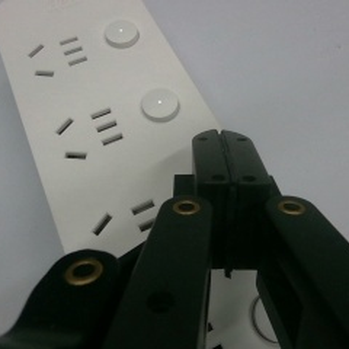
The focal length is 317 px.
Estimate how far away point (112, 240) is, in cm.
10.2
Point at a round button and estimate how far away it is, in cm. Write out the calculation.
Location: (159, 106)
Opposite edges: (147, 92), (174, 119)
Size in pixels = √((174 - 147)² + (119 - 92)²) = 38 px
Physical size ≈ 1.5 cm
Distance from the camera = focal length × physical size / size in pixels = 317 × 1.5 / 38 = 12.5 cm
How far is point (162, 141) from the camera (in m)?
0.118
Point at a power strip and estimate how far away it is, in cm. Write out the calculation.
Location: (70, 93)
Opposite edges: (28, 138), (194, 86)
Size in pixels = √((194 - 28)² + (138 - 86)²) = 174 px
Physical size ≈ 6.7 cm
Distance from the camera = focal length × physical size / size in pixels = 317 × 6.7 / 174 = 12.2 cm
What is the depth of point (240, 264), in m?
0.085
